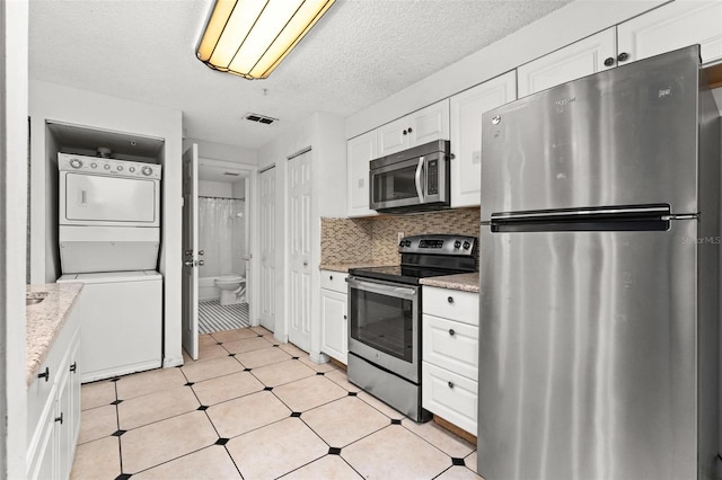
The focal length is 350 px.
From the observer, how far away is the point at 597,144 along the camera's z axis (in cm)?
130

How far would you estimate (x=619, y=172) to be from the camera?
4.10 ft

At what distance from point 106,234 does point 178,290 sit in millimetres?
720

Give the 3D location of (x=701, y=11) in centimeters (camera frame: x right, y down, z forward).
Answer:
(133, -89, 138)

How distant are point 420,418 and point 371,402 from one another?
1.35ft

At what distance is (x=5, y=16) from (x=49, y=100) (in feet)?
9.54

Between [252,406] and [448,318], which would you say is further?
[252,406]

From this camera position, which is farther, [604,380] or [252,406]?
[252,406]

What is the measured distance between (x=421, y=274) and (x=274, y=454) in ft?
4.36

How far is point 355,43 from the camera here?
2119 mm

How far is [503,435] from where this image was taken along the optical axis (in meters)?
1.58

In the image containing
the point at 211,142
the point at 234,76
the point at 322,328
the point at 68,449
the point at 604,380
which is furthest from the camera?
the point at 211,142

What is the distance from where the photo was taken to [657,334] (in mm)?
1162

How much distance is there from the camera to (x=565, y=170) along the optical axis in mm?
1385

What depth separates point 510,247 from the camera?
1.54 meters

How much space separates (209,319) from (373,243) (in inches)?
110

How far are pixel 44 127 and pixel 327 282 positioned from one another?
2444mm

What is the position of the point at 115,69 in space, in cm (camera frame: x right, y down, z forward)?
(-168, -117, 242)

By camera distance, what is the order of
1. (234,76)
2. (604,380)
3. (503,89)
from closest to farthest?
1. (604,380)
2. (503,89)
3. (234,76)

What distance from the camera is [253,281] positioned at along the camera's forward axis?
4.52 metres

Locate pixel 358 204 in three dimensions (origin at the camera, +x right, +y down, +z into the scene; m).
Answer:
(-0.03, -0.32, 3.21)

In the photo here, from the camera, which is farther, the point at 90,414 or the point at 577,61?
the point at 90,414

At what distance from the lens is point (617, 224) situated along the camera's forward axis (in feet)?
4.15
